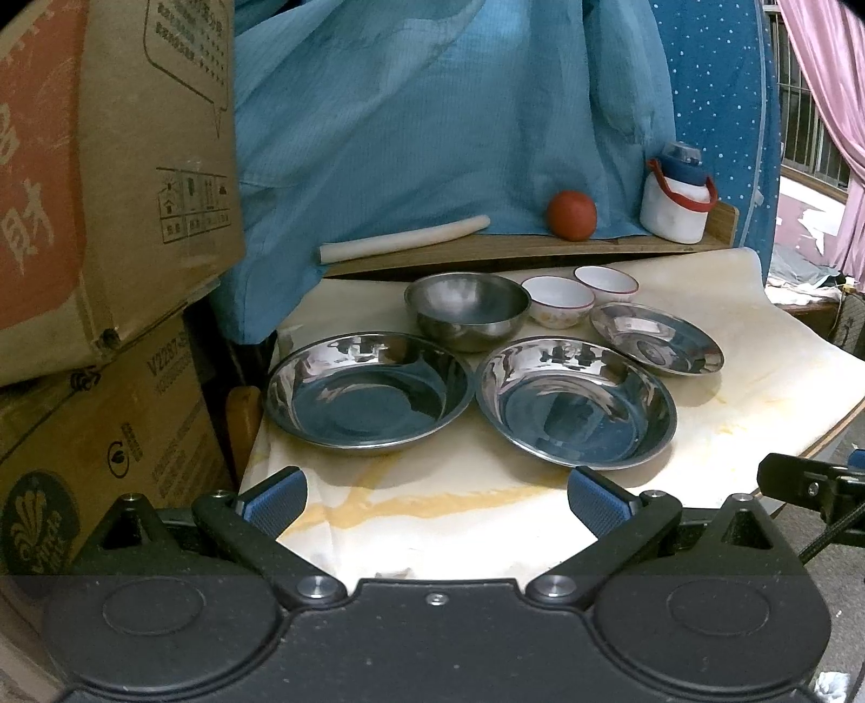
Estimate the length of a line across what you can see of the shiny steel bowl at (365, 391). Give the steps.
True span ≈ 16.4 cm
Edge pixels: (266, 393), (472, 393)
Span in the image = 472 − 266 = 206 px
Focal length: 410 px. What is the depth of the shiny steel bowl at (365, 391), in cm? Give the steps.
Depth = focal length × true span / span in the image = 410 × 16.4 / 206 = 32.6 cm
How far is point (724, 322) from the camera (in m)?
0.450
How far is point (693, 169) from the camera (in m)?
0.454
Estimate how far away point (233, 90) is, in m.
0.194
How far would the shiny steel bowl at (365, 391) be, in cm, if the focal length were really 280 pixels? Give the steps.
Depth = focal length × true span / span in the image = 280 × 16.4 / 206 = 22.3 cm
